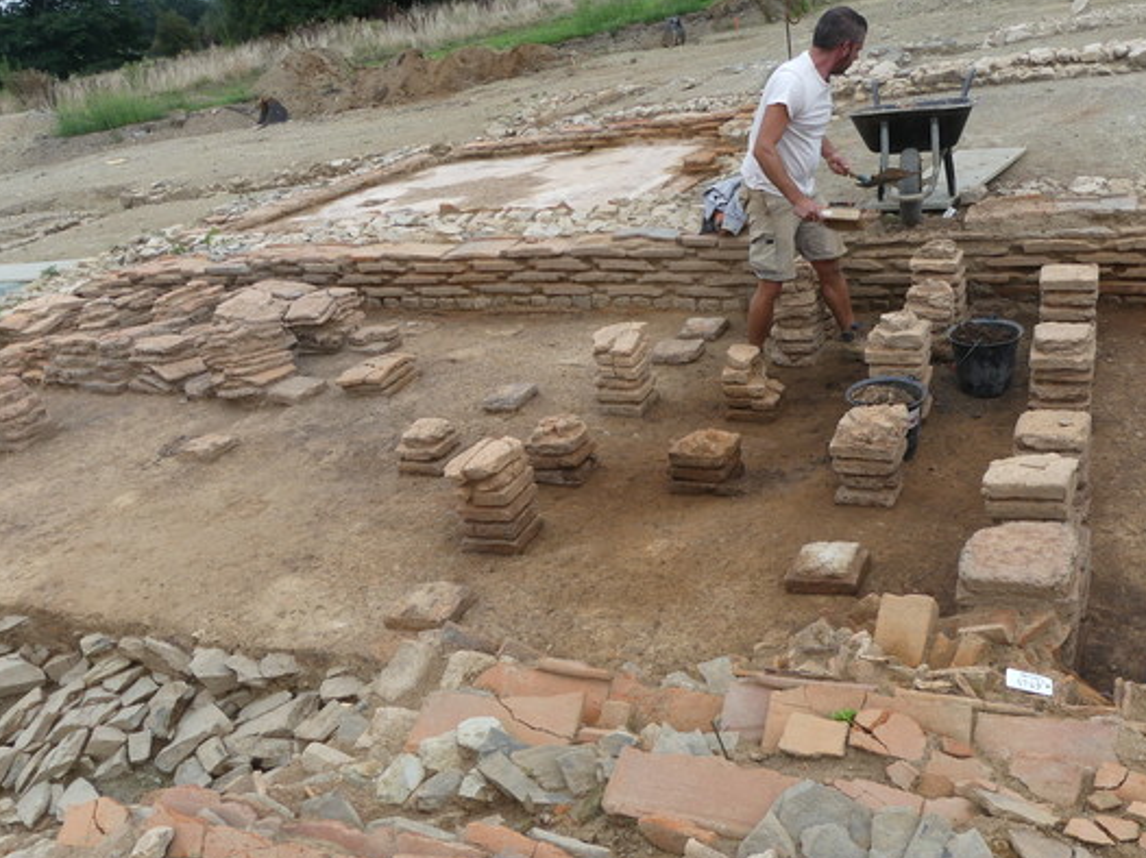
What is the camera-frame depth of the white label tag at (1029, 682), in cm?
329.3
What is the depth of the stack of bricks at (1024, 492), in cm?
416.8
